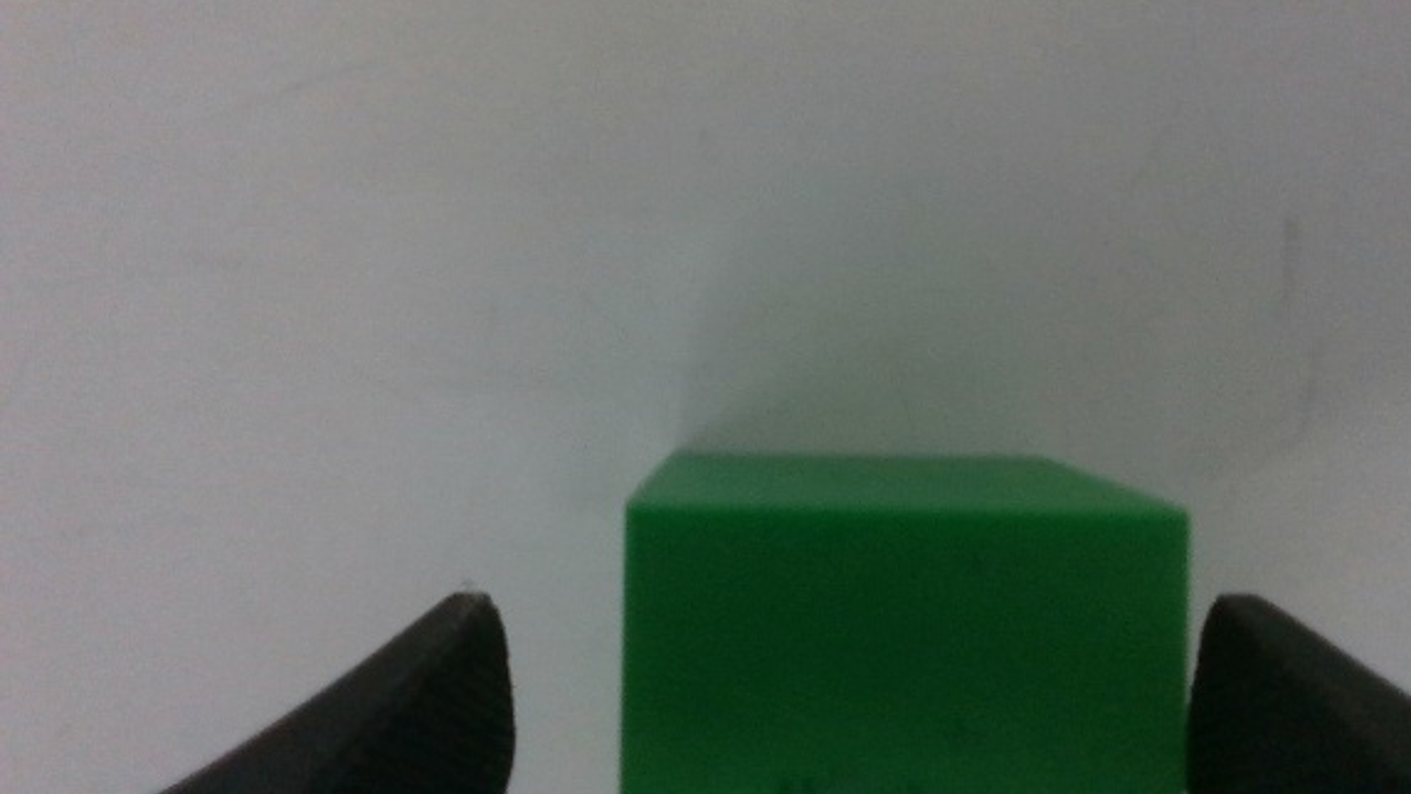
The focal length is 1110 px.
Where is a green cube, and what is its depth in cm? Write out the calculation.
Position in the image: (906, 612)
Edge pixels: (626, 643), (1186, 651)
Apparent size = √((1186 − 626)² + (651 − 643)²) = 560 px
Actual size ≈ 5.3 cm
Distance = focal length × actual size / apparent size = 1110 × 5.3 / 560 = 10.5 cm
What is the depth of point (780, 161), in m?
0.143
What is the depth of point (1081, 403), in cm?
14.6
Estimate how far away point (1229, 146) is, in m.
0.145
